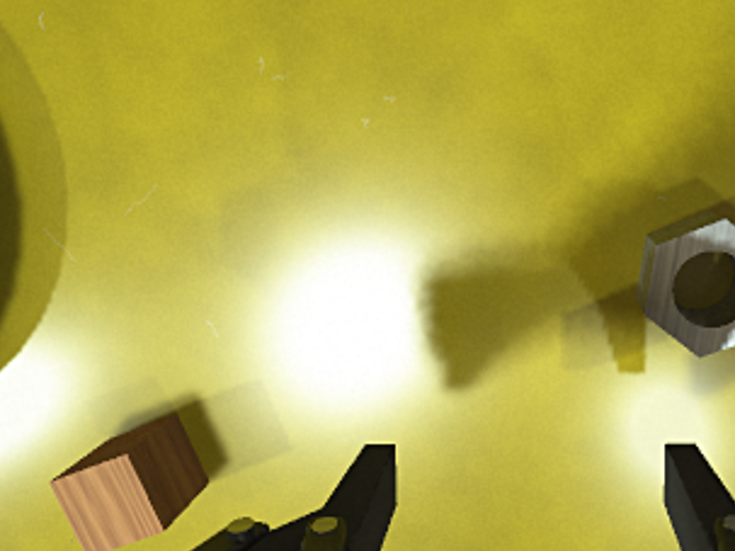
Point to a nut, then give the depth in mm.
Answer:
(731, 309), 155 mm

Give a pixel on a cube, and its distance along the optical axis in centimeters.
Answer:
[129, 486], 19.8 centimeters

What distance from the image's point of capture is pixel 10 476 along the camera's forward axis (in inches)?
9.39

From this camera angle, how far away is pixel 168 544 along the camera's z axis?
0.755 ft

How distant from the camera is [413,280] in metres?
0.188

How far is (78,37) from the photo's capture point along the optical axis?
0.198 meters

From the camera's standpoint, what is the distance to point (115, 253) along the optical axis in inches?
8.30

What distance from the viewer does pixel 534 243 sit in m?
0.175
